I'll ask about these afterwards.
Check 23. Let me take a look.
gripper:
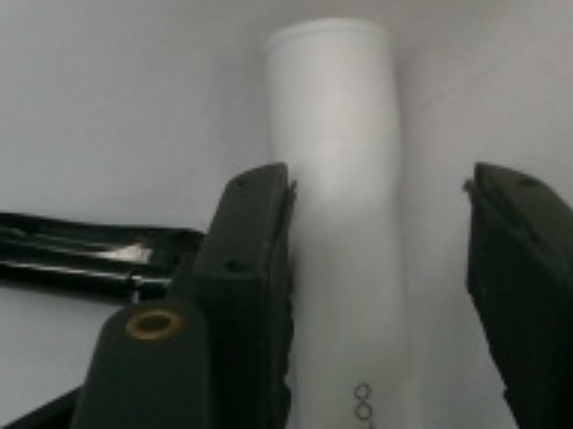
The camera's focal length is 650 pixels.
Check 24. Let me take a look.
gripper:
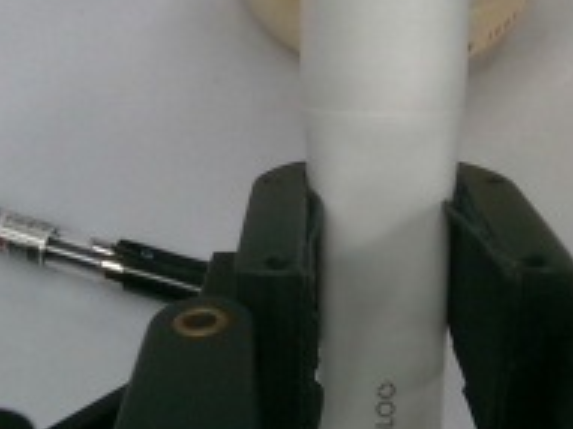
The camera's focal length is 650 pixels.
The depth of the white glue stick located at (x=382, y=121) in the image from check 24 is 8 centimetres.
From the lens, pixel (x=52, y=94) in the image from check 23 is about 14 centimetres away.
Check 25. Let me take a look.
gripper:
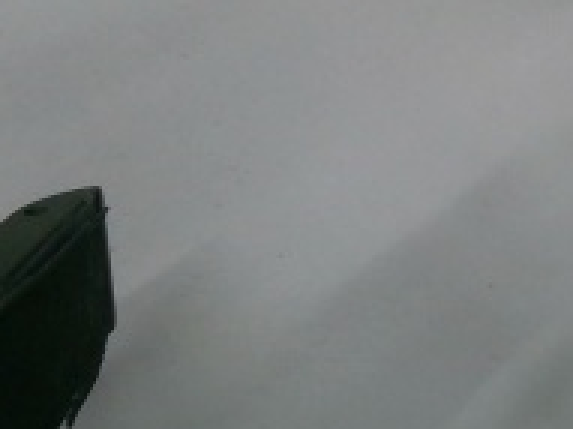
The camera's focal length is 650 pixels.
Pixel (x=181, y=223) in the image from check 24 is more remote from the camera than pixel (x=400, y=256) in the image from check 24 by 12 centimetres.
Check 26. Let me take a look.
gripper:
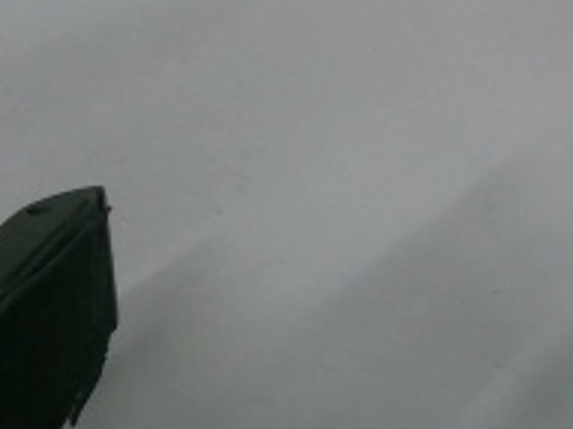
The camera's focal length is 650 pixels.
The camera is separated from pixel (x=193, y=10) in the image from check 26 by 15 centimetres.
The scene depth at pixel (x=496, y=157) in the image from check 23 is 13 centimetres.
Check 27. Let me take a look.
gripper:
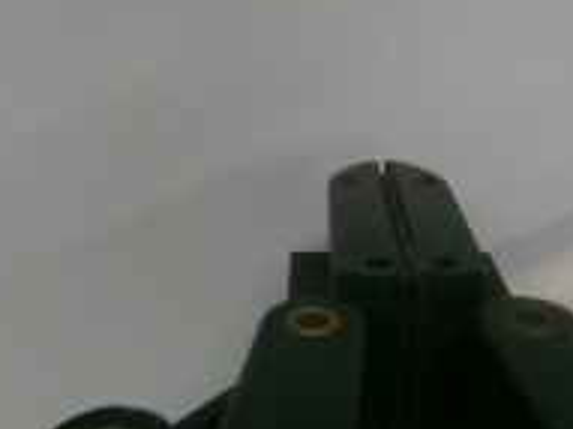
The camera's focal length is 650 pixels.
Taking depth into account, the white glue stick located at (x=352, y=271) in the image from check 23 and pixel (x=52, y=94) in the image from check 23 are 8 centimetres apart.
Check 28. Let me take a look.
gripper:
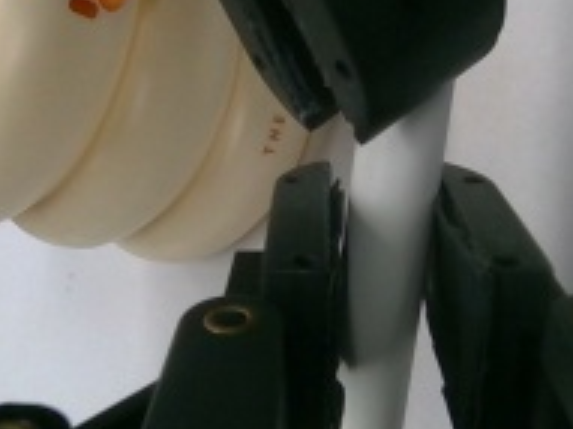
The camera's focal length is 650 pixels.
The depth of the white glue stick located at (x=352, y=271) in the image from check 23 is 11 centimetres.
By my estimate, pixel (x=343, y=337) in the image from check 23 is 11 centimetres from the camera.
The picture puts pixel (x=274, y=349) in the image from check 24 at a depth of 7 centimetres.
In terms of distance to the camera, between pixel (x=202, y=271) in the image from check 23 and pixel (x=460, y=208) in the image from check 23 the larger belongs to pixel (x=460, y=208) in the image from check 23.
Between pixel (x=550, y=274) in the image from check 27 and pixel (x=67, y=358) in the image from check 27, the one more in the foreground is pixel (x=550, y=274) in the image from check 27.
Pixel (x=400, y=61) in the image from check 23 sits 14 centimetres from the camera.
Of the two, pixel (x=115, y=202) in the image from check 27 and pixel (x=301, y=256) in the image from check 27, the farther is pixel (x=115, y=202) in the image from check 27.
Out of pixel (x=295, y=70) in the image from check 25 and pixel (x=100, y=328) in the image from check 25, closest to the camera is pixel (x=100, y=328) in the image from check 25.
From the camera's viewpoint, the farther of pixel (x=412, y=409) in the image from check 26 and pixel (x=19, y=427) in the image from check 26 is pixel (x=412, y=409) in the image from check 26.
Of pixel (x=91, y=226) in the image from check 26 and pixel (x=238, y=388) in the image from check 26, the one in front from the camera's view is pixel (x=91, y=226) in the image from check 26.
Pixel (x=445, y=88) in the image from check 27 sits 13 centimetres from the camera.
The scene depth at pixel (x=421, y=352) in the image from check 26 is 12 centimetres.
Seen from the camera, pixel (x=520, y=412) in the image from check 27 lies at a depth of 6 centimetres.
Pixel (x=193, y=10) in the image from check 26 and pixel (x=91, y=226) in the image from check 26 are 8 centimetres apart.
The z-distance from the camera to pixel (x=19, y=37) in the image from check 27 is 13 centimetres.
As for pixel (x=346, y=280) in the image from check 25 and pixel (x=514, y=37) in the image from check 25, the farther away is pixel (x=514, y=37) in the image from check 25.
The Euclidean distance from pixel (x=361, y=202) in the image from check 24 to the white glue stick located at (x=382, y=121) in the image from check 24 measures 1 centimetre.
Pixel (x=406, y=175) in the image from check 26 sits 13 centimetres from the camera.
